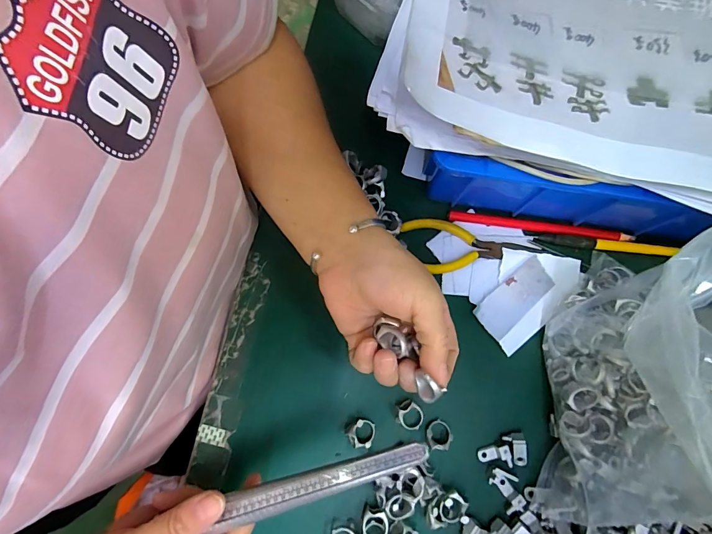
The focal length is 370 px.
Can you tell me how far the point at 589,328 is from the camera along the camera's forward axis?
0.285 meters

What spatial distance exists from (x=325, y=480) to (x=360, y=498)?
0.096 m

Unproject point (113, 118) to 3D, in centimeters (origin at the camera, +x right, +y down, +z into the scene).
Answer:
(-9.7, -6.0, 14.9)

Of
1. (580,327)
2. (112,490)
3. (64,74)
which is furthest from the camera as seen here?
(112,490)

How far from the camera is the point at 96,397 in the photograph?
19.1 cm

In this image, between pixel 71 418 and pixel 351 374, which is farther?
pixel 351 374

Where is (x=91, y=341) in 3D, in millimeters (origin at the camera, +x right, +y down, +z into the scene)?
(-125, 35, 176)

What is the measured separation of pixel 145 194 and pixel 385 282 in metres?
0.133

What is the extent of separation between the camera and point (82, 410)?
18.8 cm

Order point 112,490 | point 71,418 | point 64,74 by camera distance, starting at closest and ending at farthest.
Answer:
1. point 64,74
2. point 71,418
3. point 112,490

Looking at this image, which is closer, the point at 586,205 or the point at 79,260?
the point at 79,260

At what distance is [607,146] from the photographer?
0.782 ft

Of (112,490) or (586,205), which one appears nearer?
(586,205)

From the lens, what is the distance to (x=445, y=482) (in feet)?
0.961

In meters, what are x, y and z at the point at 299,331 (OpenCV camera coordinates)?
(-0.048, 0.054, 0.316)

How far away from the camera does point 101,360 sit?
185mm

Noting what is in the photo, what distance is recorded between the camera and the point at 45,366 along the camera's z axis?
16.8 centimetres

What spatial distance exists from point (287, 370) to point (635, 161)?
28.7 centimetres

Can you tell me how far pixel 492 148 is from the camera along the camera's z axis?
0.242 meters

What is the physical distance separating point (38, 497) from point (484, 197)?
1.141 ft

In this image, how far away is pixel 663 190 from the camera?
23.7cm

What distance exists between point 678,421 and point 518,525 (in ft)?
0.522
